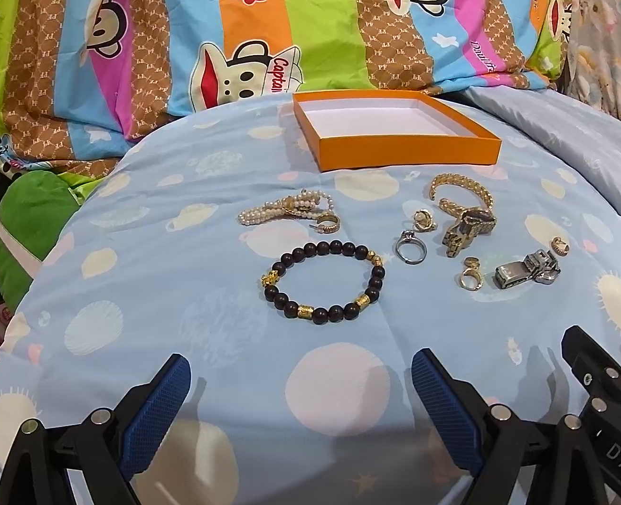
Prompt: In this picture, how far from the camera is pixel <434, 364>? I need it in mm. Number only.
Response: 97

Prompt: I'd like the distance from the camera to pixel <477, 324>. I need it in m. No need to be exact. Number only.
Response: 0.14

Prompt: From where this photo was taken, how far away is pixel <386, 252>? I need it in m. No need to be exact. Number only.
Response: 0.18

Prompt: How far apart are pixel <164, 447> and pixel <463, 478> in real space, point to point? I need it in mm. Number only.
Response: 134

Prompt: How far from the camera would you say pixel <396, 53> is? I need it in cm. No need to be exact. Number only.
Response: 50

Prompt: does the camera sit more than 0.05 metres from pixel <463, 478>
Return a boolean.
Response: true

